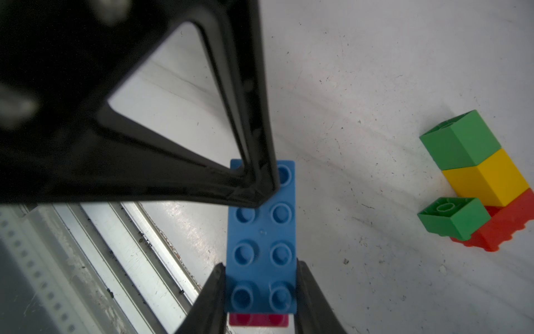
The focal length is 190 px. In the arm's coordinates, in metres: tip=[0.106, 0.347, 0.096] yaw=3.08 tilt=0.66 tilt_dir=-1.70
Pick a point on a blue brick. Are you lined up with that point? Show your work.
Blue brick: at (262, 230)
Where the gripper would land if lowered straight down: (260, 273)
Gap right in the picture ≈ 0.000 m
Gap up in the picture ≈ 0.021 m
Picture right, in the arm's axes = (cos(yaw), sin(yaw)) = (cos(3.08), sin(3.08)) = (-0.998, 0.062)
Picture up, in the arm's axes = (-sin(yaw), cos(yaw)) = (-0.062, -0.998)
Move = gap right × picture right + gap up × picture up = 0.000 × (-0.998, 0.062) + 0.021 × (-0.062, -0.998) = (-0.001, -0.021) m
New position = tip + move = (0.106, 0.347) + (-0.001, -0.021) = (0.105, 0.326) m
Length of the move = √((-0.001)² + (-0.021)²) = 0.021 m
Lined up (within 0.02 m)? 0.021 ≥ 0.02, so no
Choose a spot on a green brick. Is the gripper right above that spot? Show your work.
Green brick: at (453, 217)
Where the gripper would land if lowered straight down: (260, 273)
Gap right in the picture ≈ 0.168 m
Gap up in the picture ≈ 0.024 m
Picture right, in the arm's axes = (cos(yaw), sin(yaw)) = (cos(3.08), sin(3.08)) = (-0.998, 0.062)
Picture up, in the arm's axes = (-sin(yaw), cos(yaw)) = (-0.062, -0.998)
Move = gap right × picture right + gap up × picture up = 0.168 × (-0.998, 0.062) + 0.024 × (-0.062, -0.998) = (-0.169, -0.014) m
New position = tip + move = (0.106, 0.347) + (-0.169, -0.014) = (-0.063, 0.333) m
Length of the move = √((-0.169)² + (-0.014)²) = 0.170 m
Lined up (within 0.02 m)? 0.170 ≥ 0.02, so no
